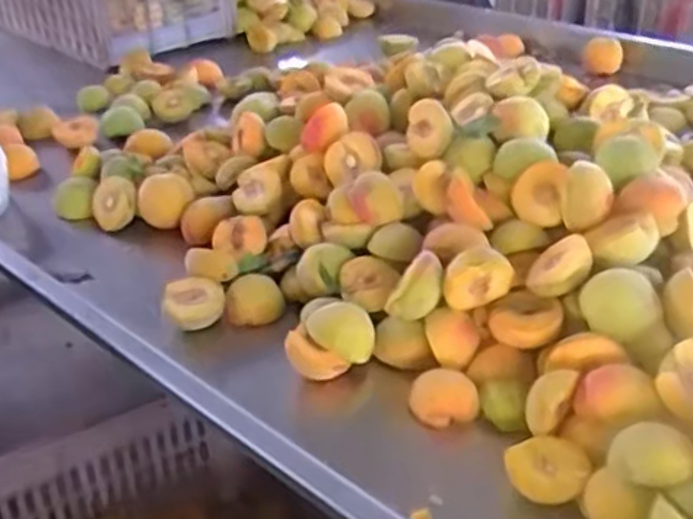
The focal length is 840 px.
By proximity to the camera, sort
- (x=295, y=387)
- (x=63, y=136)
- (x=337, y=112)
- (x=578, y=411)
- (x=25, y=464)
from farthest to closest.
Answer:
1. (x=63, y=136)
2. (x=337, y=112)
3. (x=25, y=464)
4. (x=295, y=387)
5. (x=578, y=411)

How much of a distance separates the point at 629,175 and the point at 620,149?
3.5cm

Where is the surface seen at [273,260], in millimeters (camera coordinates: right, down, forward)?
(-73, 1, 834)

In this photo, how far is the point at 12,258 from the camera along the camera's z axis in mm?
836

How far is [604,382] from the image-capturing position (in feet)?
2.10

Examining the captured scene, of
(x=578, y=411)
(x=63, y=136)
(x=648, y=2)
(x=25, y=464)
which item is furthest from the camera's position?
(x=648, y=2)

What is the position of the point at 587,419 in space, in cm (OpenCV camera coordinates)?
(18.1, 12.0, 63.9)

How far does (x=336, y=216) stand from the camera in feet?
2.81

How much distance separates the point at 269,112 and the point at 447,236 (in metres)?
0.39

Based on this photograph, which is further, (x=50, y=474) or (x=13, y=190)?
(x=13, y=190)

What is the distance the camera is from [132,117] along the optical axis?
4.067 ft

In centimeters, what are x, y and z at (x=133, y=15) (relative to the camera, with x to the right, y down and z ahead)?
(-38.7, -44.5, 150.3)

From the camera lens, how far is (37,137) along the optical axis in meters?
1.19

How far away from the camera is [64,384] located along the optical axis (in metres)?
1.36

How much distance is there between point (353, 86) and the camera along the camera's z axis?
3.348 feet

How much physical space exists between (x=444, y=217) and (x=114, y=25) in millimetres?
950

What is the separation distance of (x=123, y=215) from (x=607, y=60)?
0.89 m

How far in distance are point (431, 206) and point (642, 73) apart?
79.9 cm

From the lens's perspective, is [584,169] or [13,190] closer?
[584,169]

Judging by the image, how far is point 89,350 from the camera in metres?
1.37

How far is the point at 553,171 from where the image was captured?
2.591 ft

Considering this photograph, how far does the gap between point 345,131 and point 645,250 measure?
0.35 meters
